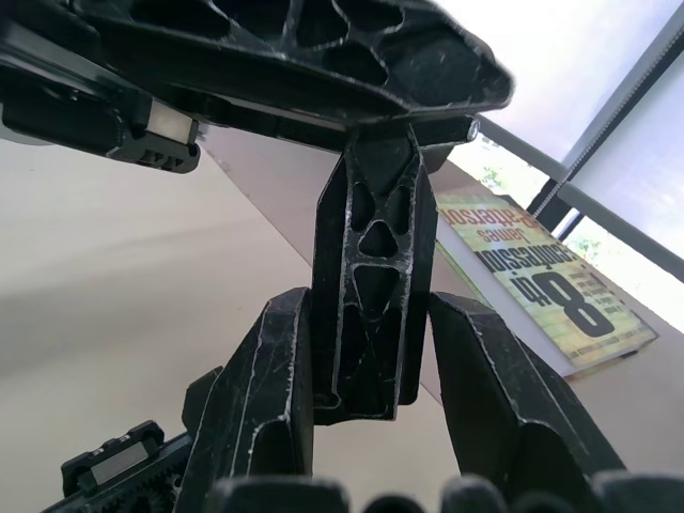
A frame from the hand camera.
Is point (642, 141) more distant from the camera than 2 m? (yes/no)
no
Find the distance between point (333, 278) and the camera. Roughly is fine.
0.09 m
Estimate the distance between the camera and point (156, 135). Roughly is fine.
0.11 m
From where this photo was taken, how far away is point (332, 321)? Roughly is fine.
0.09 m
